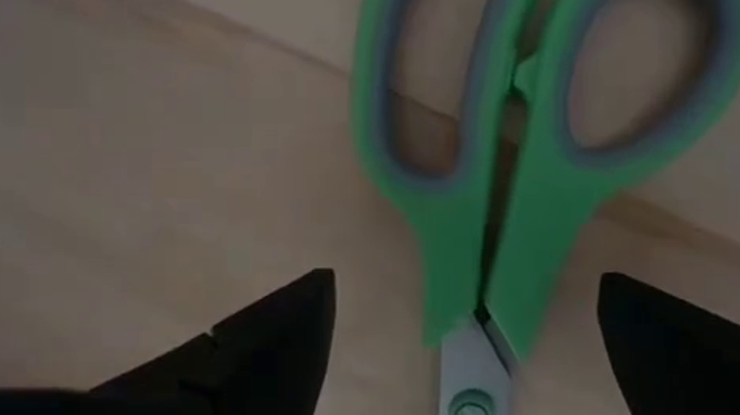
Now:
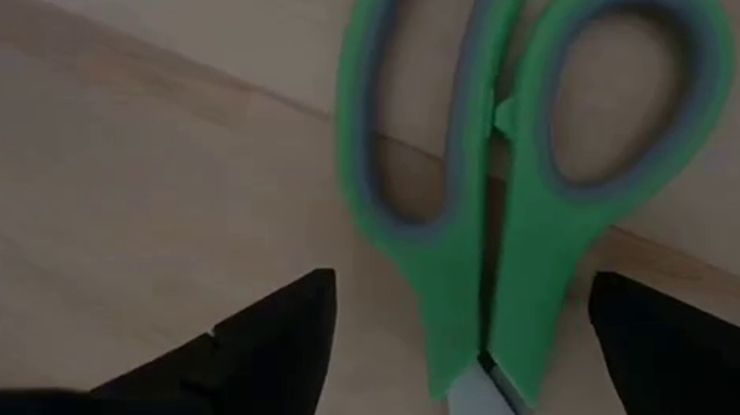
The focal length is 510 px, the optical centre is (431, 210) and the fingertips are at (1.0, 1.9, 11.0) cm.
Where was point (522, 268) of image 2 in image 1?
[527, 228]
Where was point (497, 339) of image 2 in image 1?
[494, 294]
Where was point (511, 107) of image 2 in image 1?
[533, 66]
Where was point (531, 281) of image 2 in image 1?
[534, 241]
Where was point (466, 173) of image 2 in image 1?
[479, 133]
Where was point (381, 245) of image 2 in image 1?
[390, 196]
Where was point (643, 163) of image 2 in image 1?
[656, 131]
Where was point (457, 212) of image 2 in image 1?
[466, 172]
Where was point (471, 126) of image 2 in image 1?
[490, 86]
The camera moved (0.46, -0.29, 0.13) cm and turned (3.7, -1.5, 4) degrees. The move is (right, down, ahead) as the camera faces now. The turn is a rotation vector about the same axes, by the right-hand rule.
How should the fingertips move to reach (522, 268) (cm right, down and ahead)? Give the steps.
In image 1: (527, 228)
Lens distortion: small
Corrected for the turn = (527, 228) rotated by (-3.7, 1.5, -4) degrees = (543, 254)
Shift in x = 543 - 522 = 21 px
Pixels from centre = 543 - 431 = 112 px
Depth = (focal length * move right - pixels from centre * move ahead) / shift = (510 * 0.46 - 112 * 0.13) / 21 = (234.6 - 14.56) / 21 = 220.04 / 21 = 10.5 cm
Right of the camera = (x - centre x) * depth / focal length = (522 - 431) * 10.5 / 510 = 1.9 cm
Down from the camera = (y - centre y) * depth / focal length = (268 - 210) * 10.5 / 510 = 1.2 cm
Offset = (right, down, depth) - fingertips = (1.9, 1.2, 10.5) - (1.0, 1.9, 11.0) = (0.9, -0.7, -0.5) cm
Would closing now pinch that exact spot? yes
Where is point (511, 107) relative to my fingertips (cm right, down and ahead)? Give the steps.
In image 1: (533, 66)
Lens distortion: small
Corrected for the turn = (533, 66) rotated by (-3.7, 1.5, -4) degrees = (536, 93)
Shift in x = 536 - 511 = 25 px
Pixels from centre = 536 - 431 = 105 px
Depth = (focal length * move right - pixels from centre * move ahead) / shift = (510 * 0.46 - 105 * 0.13) / 25 = (234.6 - 13.65) / 25 = 220.95 / 25 = 8.8 cm
Right of the camera = (x - centre x) * depth / focal length = (511 - 431) * 8.8 / 510 = 1.4 cm
Down from the camera = (y - centre y) * depth / focal length = (107 - 210) * 8.8 / 510 = -1.8 cm
Offset = (right, down, depth) - fingertips = (1.4, -1.8, 8.8) - (1.0, 1.9, 11.0) = (0.4, -3.7, -2.2) cm
Would closing now pinch that exact spot? no
